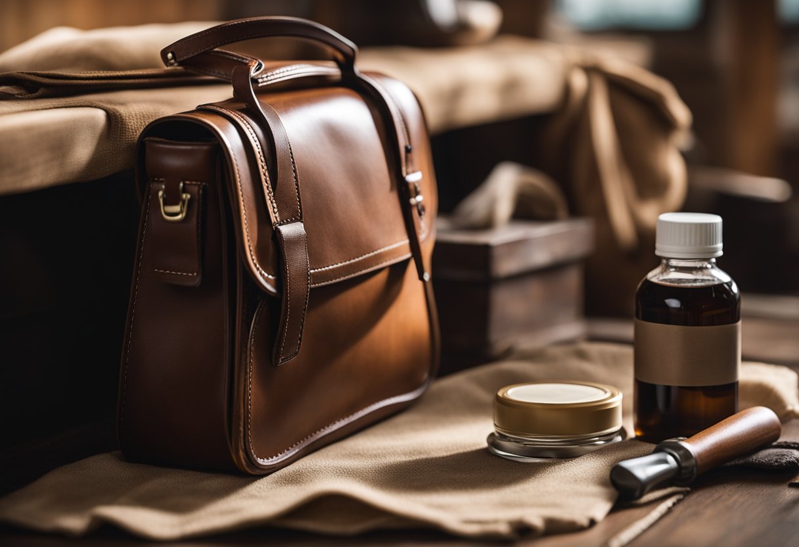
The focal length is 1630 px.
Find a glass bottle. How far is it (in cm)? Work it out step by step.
Pixel: (685, 332)
Opposite edges: (679, 435), (694, 213)
Size in the image = sqrt((694 - 679)^2 + (435 - 213)^2) = 223 px
Real size: about 14.0 cm
Distance = focal length * real size / size in the image = 1630 * 14.0 / 223 = 102.3 cm
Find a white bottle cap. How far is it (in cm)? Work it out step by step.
Pixel: (688, 235)
Opposite edges: (656, 237), (721, 235)
Size in the image = sqrt((721 - 656)^2 + (237 - 235)^2) = 65 px
Real size: about 4.1 cm
Distance = focal length * real size / size in the image = 1630 * 4.1 / 65 = 102.8 cm
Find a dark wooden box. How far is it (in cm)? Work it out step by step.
Pixel: (508, 287)
Opposite edges: (441, 324), (593, 240)
Size in the image = sqrt((593 - 441)^2 + (324 - 240)^2) = 174 px
Real size: about 14.1 cm
Distance = focal length * real size / size in the image = 1630 * 14.1 / 174 = 132.1 cm
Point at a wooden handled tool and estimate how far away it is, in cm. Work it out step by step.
Pixel: (696, 453)
Opposite edges: (614, 484), (778, 419)
Size in the image = sqrt((778 - 614)^2 + (484 - 419)^2) = 176 px
Real size: about 10.6 cm
Distance = focal length * real size / size in the image = 1630 * 10.6 / 176 = 98.2 cm
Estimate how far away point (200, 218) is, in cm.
95.6
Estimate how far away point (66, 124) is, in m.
0.981
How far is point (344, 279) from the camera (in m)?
1.039
